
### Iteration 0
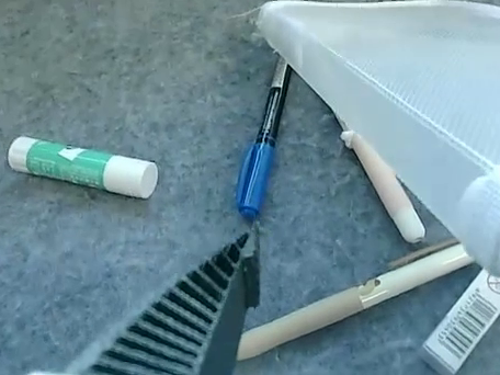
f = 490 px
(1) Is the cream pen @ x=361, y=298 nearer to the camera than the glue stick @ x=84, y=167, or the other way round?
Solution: the cream pen
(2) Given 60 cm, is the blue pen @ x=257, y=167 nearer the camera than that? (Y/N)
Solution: Y

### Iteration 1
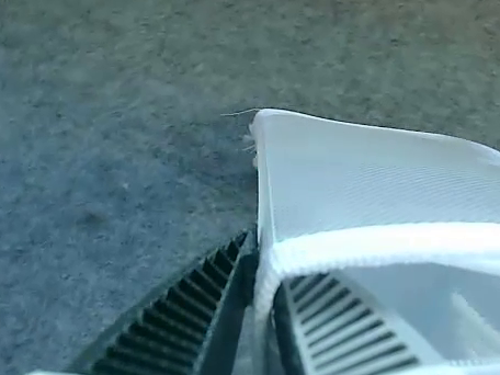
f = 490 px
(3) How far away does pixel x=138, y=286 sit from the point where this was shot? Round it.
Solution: ~29 cm
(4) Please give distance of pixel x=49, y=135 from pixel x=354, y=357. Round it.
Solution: ~30 cm
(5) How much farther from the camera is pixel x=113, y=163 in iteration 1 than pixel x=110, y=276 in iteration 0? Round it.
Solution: 8 cm
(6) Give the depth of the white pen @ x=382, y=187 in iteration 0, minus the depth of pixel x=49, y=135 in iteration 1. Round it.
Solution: -9 cm
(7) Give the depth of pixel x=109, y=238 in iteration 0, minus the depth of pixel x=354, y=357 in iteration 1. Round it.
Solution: 17 cm
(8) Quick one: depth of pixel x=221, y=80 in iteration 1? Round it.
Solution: ~37 cm
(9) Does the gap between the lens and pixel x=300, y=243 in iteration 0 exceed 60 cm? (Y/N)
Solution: N
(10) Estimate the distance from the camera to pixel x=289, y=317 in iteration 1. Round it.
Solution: ~10 cm
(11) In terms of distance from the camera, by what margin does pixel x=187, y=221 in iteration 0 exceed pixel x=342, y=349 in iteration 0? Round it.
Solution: ~4 cm
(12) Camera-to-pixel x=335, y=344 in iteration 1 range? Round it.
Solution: ~9 cm
